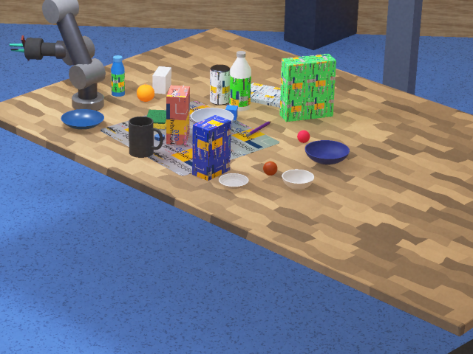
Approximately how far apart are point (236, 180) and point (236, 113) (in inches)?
17.70

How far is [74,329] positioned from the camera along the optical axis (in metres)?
4.493

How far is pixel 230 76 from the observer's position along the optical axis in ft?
14.985

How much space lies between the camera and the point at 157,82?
184.71 inches

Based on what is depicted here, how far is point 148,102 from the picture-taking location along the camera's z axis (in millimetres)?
4641

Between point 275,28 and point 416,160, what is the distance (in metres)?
2.856

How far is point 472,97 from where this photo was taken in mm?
6312

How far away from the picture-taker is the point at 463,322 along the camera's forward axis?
3441mm

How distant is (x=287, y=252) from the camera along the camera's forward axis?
376.3 centimetres

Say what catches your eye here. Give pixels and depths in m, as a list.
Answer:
- box (162,80): 4.684 m
- bottle (117,77): 4.645 m

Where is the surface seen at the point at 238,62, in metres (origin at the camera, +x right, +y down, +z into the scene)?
(0.006, -0.372, 4.535)

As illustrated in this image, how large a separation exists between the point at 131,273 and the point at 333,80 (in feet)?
3.223

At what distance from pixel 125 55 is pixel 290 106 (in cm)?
232.4

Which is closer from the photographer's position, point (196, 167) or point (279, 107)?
point (196, 167)

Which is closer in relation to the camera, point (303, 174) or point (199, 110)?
point (303, 174)

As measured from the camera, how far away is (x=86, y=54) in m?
4.525

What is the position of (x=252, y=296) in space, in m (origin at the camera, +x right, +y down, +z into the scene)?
(0.053, 0.403, 4.700)

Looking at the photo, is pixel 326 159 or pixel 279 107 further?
pixel 279 107
